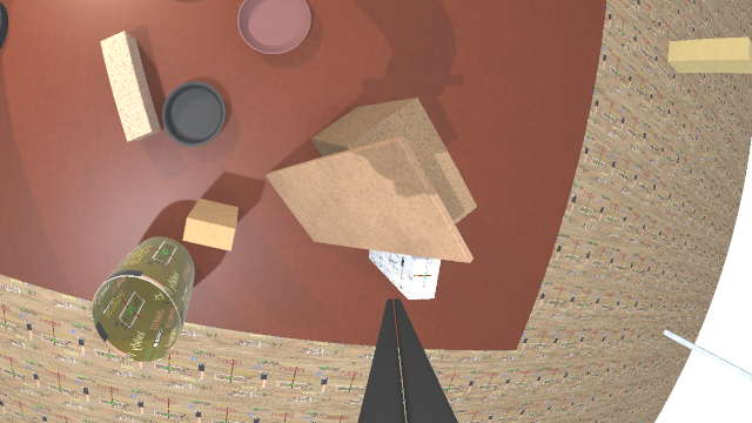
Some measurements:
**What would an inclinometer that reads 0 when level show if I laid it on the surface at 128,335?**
Roughly 90°

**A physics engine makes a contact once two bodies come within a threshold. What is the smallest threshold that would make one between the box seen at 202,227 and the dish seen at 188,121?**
Roughly 61 millimetres

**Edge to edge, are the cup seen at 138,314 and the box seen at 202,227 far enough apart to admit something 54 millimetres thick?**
No

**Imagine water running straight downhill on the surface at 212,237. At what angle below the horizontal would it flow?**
Roughly 0°

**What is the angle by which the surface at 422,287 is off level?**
Roughly 0°

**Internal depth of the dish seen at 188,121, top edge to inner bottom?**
Roughly 17 millimetres

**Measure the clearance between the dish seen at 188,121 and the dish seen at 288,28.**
Roughly 61 millimetres

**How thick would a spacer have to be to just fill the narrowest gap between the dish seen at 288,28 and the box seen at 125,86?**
Roughly 119 millimetres

